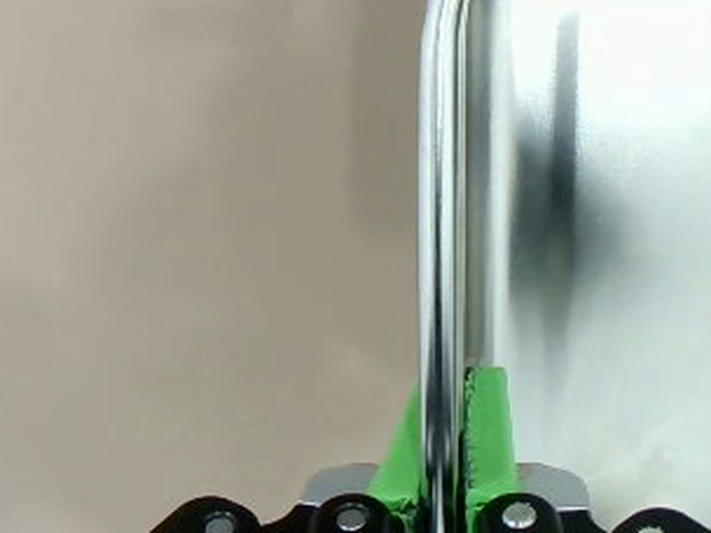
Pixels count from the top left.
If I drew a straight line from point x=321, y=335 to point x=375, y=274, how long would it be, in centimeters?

about 3.7 cm

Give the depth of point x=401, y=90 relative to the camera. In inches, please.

about 13.2 in

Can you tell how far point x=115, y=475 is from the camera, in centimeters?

about 40.6 cm

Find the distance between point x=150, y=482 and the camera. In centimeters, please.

about 40.5 cm

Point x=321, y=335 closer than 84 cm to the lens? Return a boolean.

true

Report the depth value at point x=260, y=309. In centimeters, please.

about 37.1 cm

